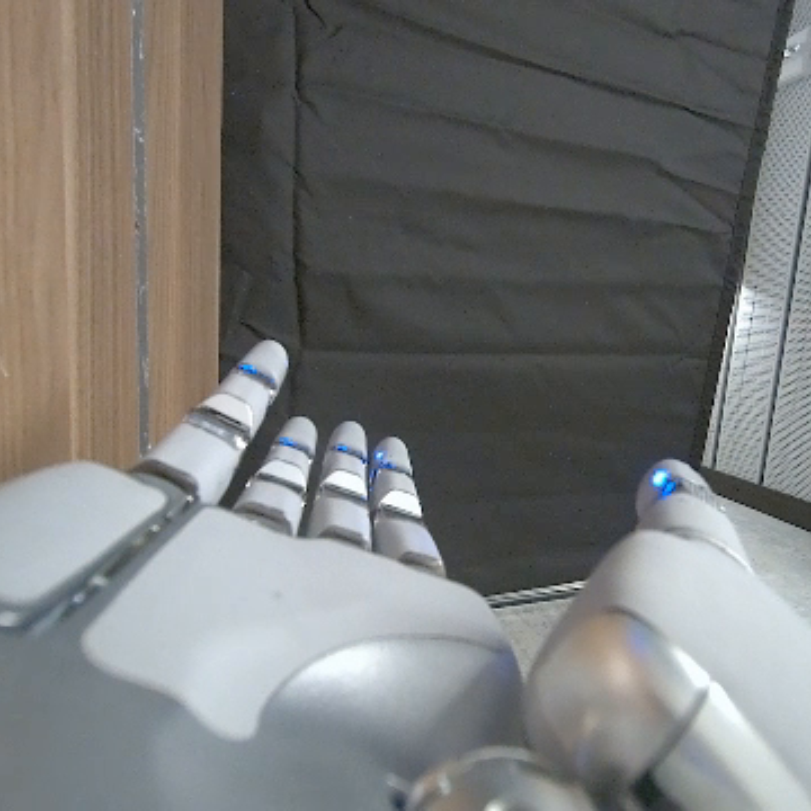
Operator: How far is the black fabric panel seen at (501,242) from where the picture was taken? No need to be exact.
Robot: approximately 71 cm
